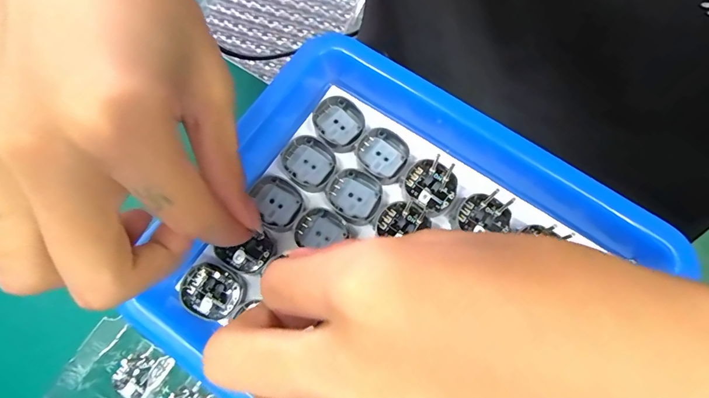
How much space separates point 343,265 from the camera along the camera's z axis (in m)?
0.11

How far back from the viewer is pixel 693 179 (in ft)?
0.79

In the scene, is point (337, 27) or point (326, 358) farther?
point (337, 27)

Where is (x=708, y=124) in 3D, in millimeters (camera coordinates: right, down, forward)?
(184, -39, 210)

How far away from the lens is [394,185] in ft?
0.71

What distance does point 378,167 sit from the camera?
0.21 metres

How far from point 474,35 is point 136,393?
0.897ft

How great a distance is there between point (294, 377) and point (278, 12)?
2.676ft

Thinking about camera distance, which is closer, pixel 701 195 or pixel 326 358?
pixel 326 358

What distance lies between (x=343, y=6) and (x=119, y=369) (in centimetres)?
75.0

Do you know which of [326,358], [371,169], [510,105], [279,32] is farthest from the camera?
[279,32]

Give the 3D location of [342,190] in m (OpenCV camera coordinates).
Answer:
(-0.006, -0.004, 0.212)

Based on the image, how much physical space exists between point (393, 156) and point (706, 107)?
15.8 centimetres

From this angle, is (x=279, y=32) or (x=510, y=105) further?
(x=279, y=32)

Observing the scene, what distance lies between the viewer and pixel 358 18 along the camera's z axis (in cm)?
78.3

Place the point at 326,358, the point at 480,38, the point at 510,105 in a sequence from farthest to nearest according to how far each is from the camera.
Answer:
the point at 510,105 > the point at 480,38 > the point at 326,358

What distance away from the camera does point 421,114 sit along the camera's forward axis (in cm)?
22.6

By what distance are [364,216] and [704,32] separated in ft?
0.54

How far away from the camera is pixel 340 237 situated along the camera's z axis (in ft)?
0.67

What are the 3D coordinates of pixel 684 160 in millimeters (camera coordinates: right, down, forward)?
(193, -22, 236)

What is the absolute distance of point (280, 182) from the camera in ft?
0.70

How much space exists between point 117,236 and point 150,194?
0.02 metres

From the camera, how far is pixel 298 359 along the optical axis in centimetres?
10.9
